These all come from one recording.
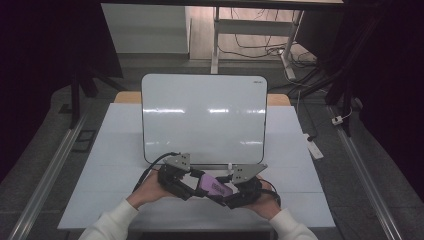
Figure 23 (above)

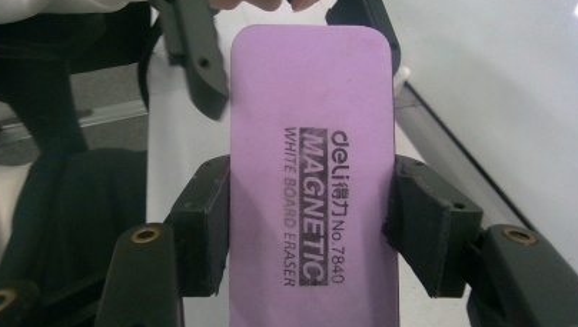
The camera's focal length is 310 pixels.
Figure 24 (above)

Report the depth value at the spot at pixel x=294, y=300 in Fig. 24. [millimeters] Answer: Around 82 millimeters
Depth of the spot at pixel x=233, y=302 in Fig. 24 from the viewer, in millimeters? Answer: Around 83 millimeters
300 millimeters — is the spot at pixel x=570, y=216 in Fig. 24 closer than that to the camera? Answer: Yes
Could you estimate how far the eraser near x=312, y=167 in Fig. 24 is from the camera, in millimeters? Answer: Around 84 millimeters
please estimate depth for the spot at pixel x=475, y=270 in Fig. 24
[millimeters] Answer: Around 65 millimeters
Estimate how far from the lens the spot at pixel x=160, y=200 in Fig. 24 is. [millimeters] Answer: Around 203 millimeters
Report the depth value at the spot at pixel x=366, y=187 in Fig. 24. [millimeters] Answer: Around 85 millimeters
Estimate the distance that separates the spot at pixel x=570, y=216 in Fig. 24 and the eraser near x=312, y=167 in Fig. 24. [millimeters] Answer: Around 139 millimeters
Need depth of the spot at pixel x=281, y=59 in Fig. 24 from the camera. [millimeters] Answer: Around 86 millimeters
